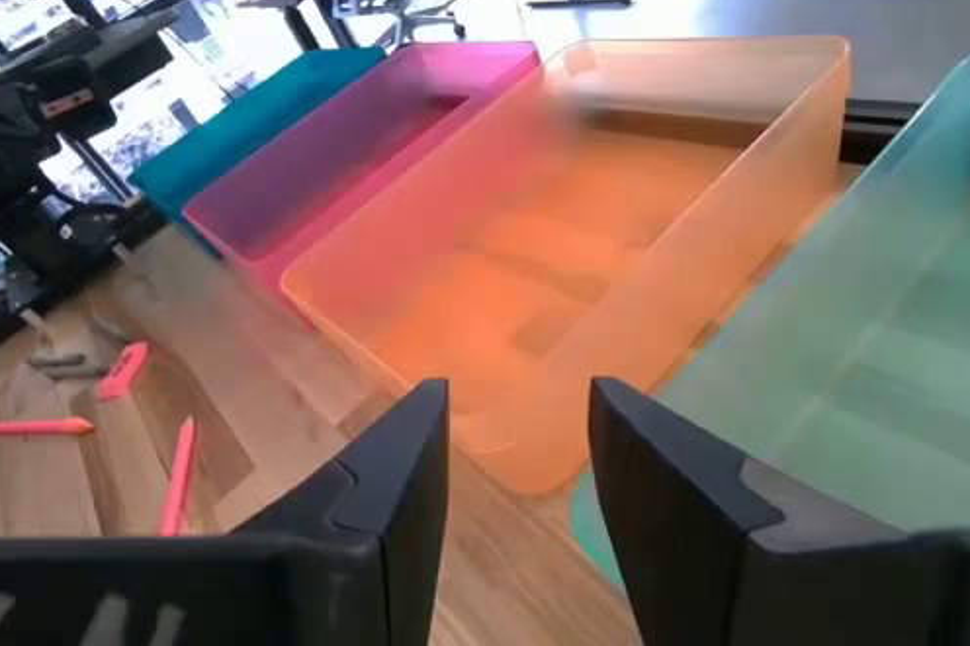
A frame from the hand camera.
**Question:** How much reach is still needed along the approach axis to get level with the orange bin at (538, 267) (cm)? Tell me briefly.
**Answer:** Something like 25.6 cm.

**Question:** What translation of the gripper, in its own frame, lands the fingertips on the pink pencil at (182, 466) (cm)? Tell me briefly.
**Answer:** 17.6 cm to the left, 16.6 cm down and 21.1 cm forward.

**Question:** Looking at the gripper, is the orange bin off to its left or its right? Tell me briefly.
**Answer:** Going by the photo, right.

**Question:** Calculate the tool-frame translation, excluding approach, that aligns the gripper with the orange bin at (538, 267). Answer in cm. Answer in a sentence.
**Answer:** Shift 3.1 cm to the right and 5.9 cm down.

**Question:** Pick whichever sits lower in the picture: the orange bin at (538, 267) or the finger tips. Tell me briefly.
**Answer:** In the picture, the finger tips appear lower than the orange bin at (538, 267).

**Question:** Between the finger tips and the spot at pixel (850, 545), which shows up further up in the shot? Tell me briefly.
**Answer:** The finger tips are further up in the shot.

